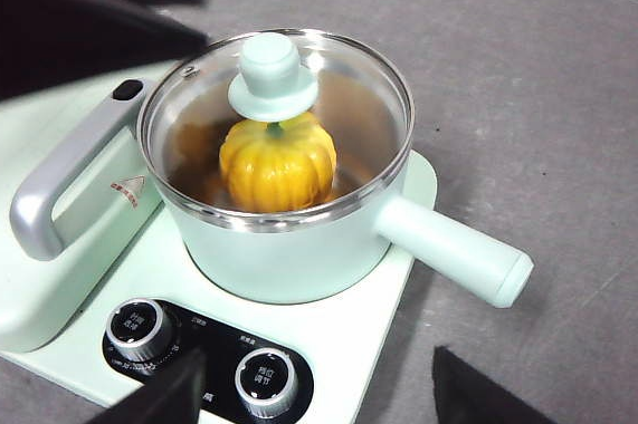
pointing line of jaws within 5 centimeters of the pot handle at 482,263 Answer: No
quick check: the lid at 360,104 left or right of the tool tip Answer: Right
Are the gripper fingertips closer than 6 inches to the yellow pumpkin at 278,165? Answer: No
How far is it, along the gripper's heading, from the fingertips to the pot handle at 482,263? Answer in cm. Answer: 13 centimeters
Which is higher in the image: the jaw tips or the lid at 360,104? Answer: The lid at 360,104
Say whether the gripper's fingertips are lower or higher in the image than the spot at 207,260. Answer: Lower
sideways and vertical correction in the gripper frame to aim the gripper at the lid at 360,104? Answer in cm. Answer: 3 centimeters right, 4 centimeters up
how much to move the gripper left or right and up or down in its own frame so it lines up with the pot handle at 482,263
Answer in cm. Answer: 8 centimeters right, 3 centimeters down
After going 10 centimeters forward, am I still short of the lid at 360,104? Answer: Yes
